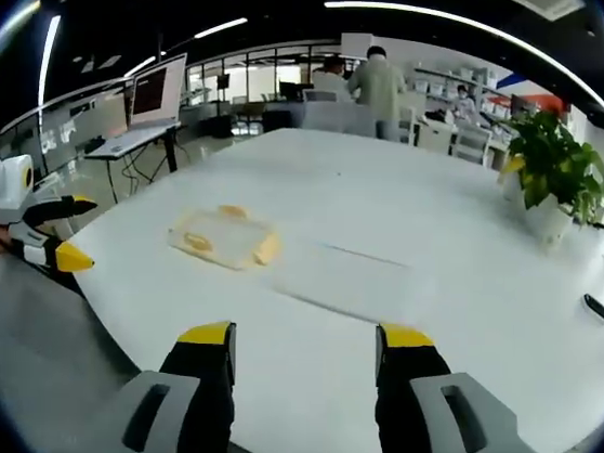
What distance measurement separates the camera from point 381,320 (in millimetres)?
238

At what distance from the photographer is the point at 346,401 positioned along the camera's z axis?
0.161m

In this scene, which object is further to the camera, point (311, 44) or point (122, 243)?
point (311, 44)

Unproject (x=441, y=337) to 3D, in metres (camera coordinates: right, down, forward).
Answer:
(0.162, 0.129, 0.208)

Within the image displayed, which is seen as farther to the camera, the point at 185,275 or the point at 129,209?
the point at 129,209

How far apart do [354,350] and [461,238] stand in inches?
12.59

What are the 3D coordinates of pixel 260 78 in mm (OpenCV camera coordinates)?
(-982, -3505, 4559)

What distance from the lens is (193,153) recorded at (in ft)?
11.211

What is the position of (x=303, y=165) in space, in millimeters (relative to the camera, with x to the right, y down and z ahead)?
(5, -186, 680)

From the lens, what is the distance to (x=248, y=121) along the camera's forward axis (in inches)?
179.63

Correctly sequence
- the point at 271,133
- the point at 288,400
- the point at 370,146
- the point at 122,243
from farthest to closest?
the point at 271,133 > the point at 370,146 > the point at 122,243 > the point at 288,400

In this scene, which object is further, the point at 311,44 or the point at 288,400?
the point at 311,44

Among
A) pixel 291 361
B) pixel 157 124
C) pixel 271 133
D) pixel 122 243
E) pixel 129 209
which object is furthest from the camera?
pixel 271 133

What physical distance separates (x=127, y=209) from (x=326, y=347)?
1.814ft

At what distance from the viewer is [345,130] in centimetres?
139.3

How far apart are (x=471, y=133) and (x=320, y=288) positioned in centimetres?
335.2

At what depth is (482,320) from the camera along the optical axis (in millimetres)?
216

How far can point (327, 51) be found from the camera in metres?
4.279

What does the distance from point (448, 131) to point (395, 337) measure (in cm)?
336.0

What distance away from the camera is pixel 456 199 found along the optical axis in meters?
0.511

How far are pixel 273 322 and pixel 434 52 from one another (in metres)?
6.394

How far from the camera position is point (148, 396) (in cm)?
4.5

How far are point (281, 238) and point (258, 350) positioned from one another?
0.636 feet
